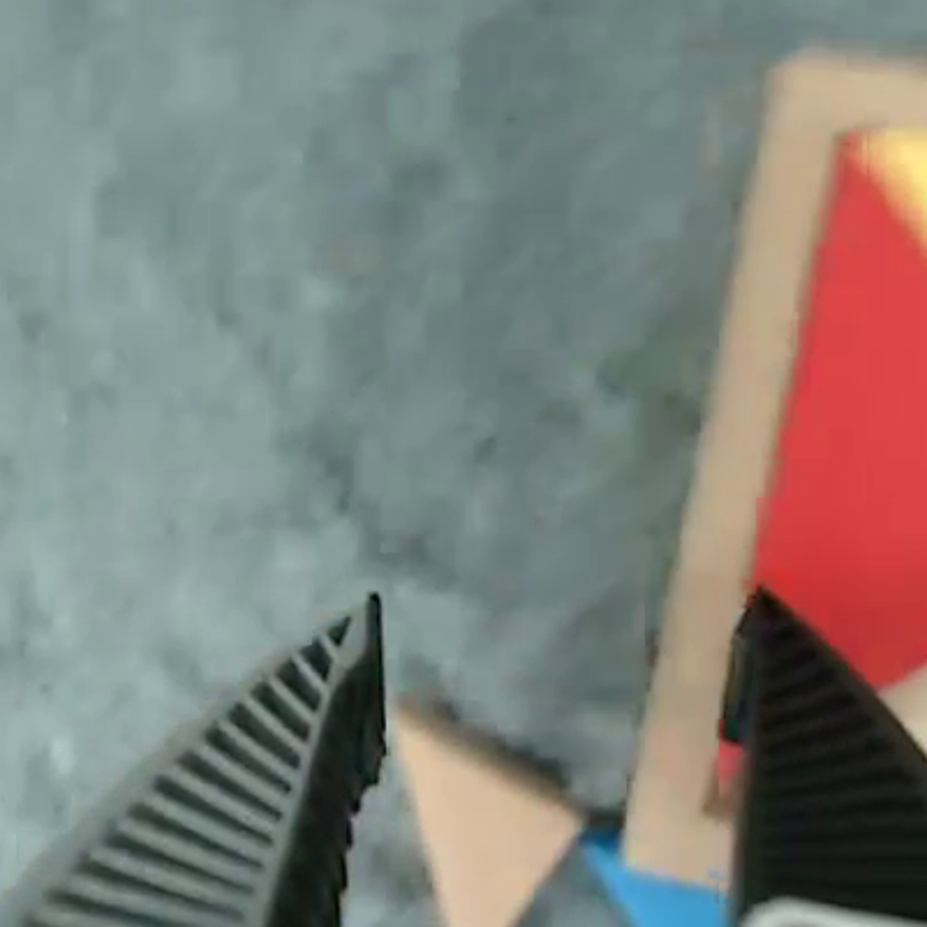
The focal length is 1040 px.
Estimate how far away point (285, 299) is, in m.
0.166
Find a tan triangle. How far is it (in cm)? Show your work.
Pixel: (486, 833)
Endpoints: (427, 849), (572, 810)
Apparent size = √((572 − 427)² + (849 − 810)²) = 150 px
Real size ≈ 2.3 cm
Depth = focal length × real size ÷ apparent size = 1040 × 2.3 ÷ 150 = 15.9 cm
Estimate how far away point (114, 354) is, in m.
0.169
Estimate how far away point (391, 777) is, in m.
0.169
